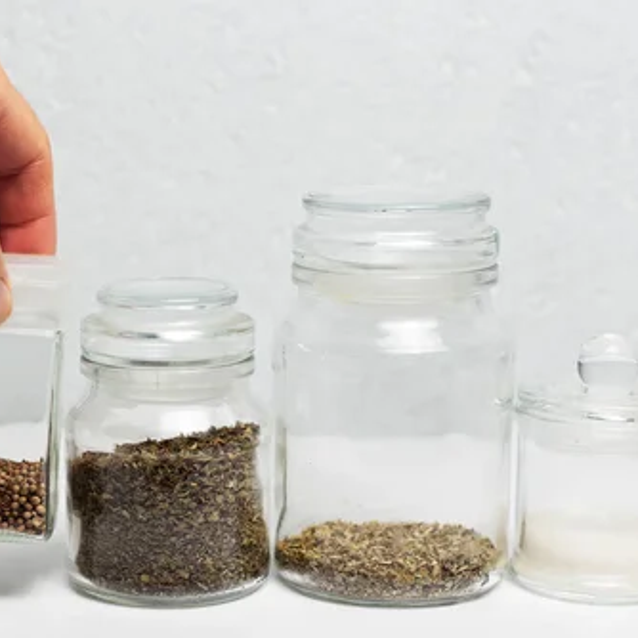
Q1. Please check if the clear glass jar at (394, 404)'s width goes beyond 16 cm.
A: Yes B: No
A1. B

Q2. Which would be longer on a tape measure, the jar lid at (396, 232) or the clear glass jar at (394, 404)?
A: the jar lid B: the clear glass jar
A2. B

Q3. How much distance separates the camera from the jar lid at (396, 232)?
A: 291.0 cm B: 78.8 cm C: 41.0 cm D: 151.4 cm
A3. B

